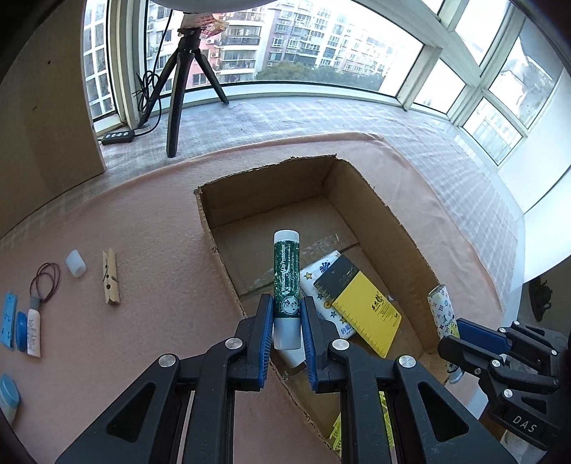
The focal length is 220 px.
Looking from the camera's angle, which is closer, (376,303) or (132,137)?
(376,303)

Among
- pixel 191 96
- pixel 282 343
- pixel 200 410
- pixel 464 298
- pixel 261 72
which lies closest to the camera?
pixel 200 410

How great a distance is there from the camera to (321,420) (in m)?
0.137

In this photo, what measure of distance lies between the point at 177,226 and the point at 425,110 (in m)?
1.084

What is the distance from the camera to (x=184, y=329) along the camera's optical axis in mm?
152

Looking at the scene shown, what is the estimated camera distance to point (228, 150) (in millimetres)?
270

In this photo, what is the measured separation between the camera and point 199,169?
24.5cm

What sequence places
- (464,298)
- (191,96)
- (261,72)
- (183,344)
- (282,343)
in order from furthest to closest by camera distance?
(261,72) → (191,96) → (464,298) → (183,344) → (282,343)

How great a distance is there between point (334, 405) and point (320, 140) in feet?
1.171

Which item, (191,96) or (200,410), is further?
(191,96)

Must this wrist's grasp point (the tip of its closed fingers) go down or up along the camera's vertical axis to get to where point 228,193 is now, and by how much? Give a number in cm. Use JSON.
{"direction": "up", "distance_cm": 7.7}

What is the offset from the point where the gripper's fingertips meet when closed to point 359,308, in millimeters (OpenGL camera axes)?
(62, -22, -47)

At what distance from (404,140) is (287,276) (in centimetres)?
51.9

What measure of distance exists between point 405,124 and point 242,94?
0.475 metres

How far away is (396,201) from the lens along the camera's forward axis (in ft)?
0.959

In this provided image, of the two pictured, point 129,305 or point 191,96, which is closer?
point 129,305

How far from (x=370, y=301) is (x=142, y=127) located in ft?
1.318

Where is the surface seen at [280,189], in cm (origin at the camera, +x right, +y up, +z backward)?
(-0.8, 5.4, -22.0)

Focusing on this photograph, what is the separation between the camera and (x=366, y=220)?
227mm

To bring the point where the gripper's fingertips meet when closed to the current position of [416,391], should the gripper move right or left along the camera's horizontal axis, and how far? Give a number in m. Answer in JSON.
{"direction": "right", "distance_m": 0.041}

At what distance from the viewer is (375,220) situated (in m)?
0.218

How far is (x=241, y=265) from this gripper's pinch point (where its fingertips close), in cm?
7.8

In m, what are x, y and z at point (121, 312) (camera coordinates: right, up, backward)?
(-0.141, -0.059, -0.141)

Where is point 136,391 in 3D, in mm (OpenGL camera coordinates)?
(-49, -48, -46)

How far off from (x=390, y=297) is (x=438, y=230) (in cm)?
16.7

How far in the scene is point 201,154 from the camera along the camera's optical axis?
0.257m

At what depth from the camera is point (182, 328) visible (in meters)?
0.152
